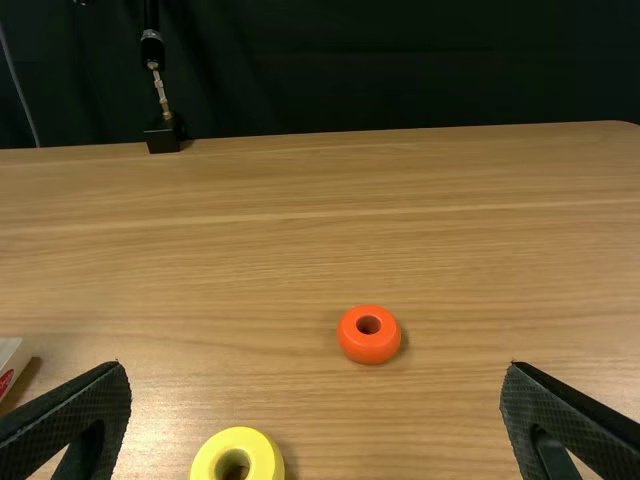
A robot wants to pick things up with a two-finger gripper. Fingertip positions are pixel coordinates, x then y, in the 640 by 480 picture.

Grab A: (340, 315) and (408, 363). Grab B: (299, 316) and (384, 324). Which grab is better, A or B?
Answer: A

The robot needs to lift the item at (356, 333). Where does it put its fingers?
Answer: [[323, 337], [414, 344]]

